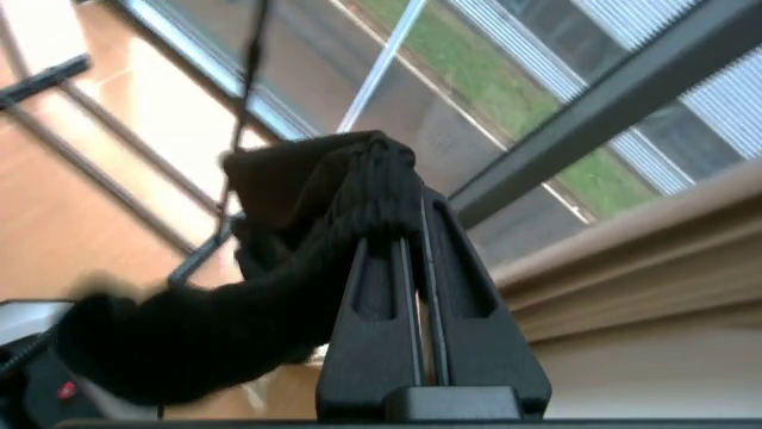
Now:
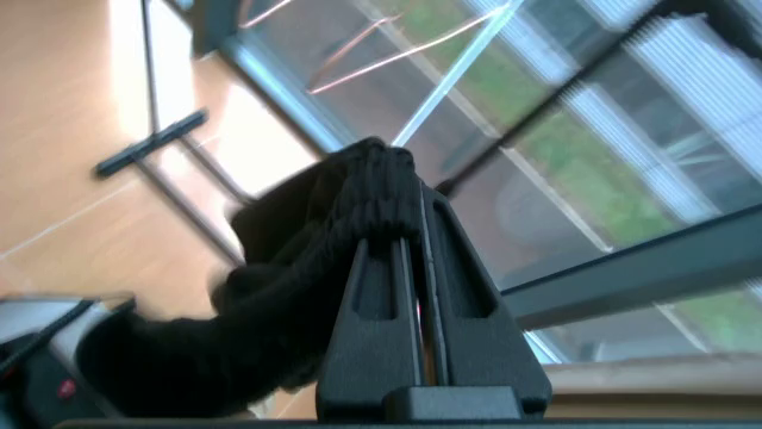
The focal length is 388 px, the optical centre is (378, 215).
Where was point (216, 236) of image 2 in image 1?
[106, 178]
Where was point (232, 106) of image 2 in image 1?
[117, 53]
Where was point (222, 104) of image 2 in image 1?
[108, 48]
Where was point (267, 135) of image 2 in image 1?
[157, 81]
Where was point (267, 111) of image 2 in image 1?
[156, 58]
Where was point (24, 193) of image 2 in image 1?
out of view
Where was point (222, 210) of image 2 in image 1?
[111, 153]
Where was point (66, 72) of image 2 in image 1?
out of view
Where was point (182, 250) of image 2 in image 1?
[69, 193]
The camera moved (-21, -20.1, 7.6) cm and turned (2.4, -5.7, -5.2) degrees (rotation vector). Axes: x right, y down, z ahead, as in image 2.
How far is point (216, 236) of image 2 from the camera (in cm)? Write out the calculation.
In image 1: (106, 178)
Lens distortion: small
Without the rotation = (106, 178) rotated by (-2.4, 5.7, 5.2) degrees = (164, 175)
Shift in y = 175 - 236 = -61 px
Pixels from centre = 175 - 215 = -40 px
Depth = (focal length × move down - pixels from centre × move ahead) / shift = (388 × (-20.1) - (-40) × 7.6) / (-61) = (-7798.8 - (-304)) / (-61) = -7494.8 / (-61) = 122.9 cm
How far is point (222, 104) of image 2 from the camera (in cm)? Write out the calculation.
In image 1: (108, 48)
Lens distortion: small
Without the rotation = (108, 48) rotated by (-2.4, 5.7, 5.2) degrees = (180, 56)
Shift in y = 56 - 104 = -48 px
Pixels from centre = 56 - 215 = -159 px
Depth = (focal length × move down - pixels from centre × move ahead) / shift = (388 × (-20.1) - (-159) × 7.6) / (-48) = (-7798.8 - (-1208.4)) / (-48) = -6590.4 / (-48) = 137.3 cm
